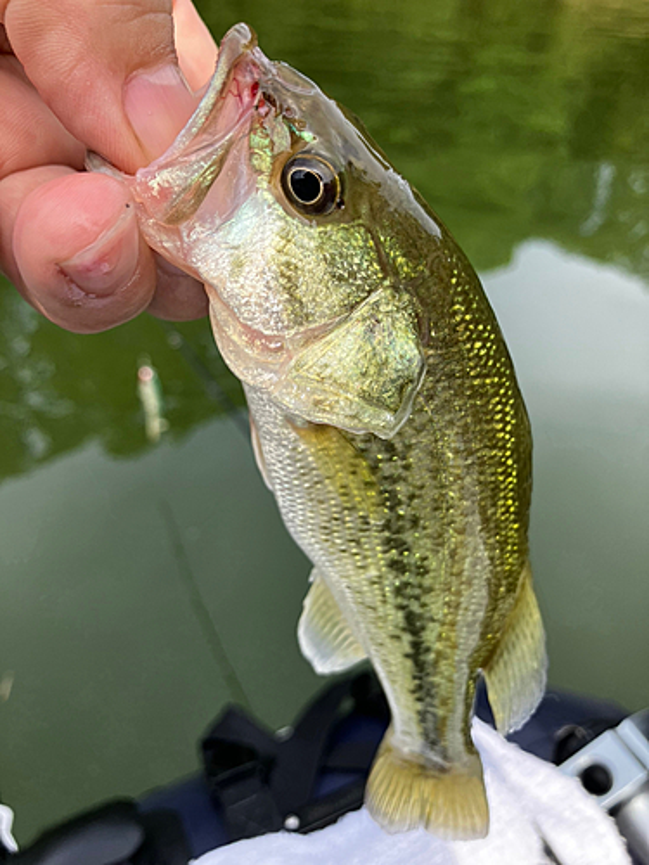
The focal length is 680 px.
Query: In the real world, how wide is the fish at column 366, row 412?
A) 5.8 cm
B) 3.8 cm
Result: A
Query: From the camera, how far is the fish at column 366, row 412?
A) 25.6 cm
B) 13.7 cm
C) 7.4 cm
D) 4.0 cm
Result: B
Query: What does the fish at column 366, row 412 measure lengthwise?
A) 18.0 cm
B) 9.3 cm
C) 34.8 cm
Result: A
